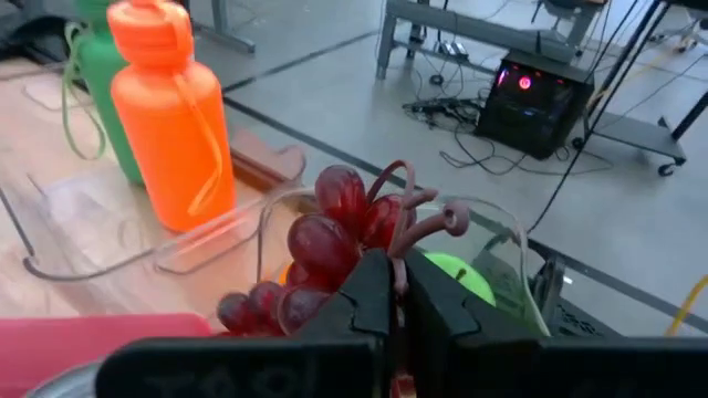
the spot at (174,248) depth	313 millimeters
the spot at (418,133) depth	2096 millimeters
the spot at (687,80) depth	3150 millimeters
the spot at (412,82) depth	2569 millimeters
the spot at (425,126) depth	2157 millimeters
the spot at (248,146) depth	384 millimeters
